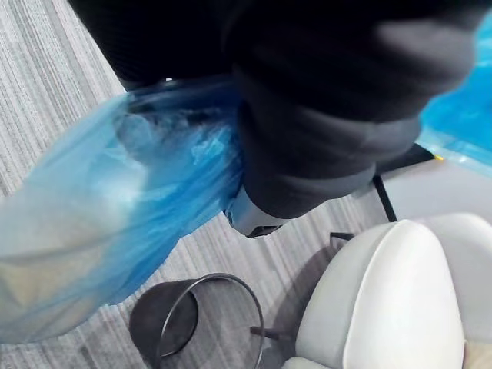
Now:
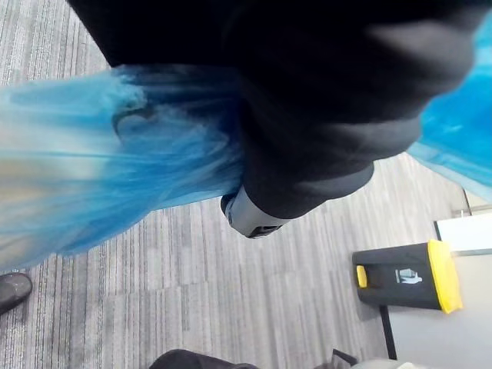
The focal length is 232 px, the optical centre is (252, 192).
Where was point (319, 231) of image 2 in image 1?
hidden
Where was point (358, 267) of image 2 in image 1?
hidden
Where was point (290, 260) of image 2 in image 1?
hidden
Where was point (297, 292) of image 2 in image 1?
hidden
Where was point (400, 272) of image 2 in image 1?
hidden
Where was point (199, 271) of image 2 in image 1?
hidden
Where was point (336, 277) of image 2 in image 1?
hidden
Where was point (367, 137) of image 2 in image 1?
on the gripper
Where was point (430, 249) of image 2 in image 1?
hidden
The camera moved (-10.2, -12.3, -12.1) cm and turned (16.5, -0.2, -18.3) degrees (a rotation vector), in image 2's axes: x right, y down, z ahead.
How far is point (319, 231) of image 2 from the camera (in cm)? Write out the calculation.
Match in image 1: hidden, so can't triangulate
Depth by eye: about 129.1 cm
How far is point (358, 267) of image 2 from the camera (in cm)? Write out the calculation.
Match in image 1: hidden, so can't triangulate
Depth by eye: about 146.1 cm
